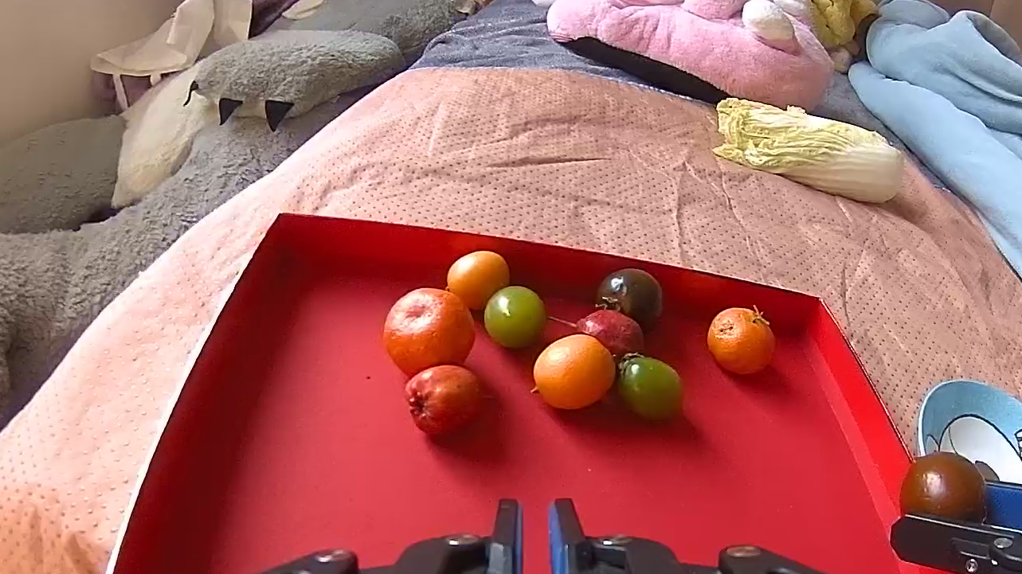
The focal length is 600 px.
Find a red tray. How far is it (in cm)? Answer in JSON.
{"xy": [289, 448], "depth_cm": 22.9}
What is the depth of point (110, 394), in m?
0.236
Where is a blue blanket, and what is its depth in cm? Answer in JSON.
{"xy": [953, 78], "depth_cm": 70.8}
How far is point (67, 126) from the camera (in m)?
0.729
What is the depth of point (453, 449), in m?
0.249
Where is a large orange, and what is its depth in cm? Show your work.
Pixel: (431, 322)
Endpoints: (383, 339), (471, 318)
Size in the image = sqrt((471 - 383)^2 + (339 - 318)^2) = 90 px
Physical size: about 4.0 cm
Depth = focal length * physical size / size in the image = 600 * 4.0 / 90 = 26.7 cm
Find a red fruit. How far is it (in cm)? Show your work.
Pixel: (444, 398)
Endpoints: (410, 407), (480, 388)
Size in the image = sqrt((480 - 410)^2 + (407 - 388)^2) = 73 px
Physical size: about 3.0 cm
Depth = focal length * physical size / size in the image = 600 * 3.0 / 73 = 24.7 cm
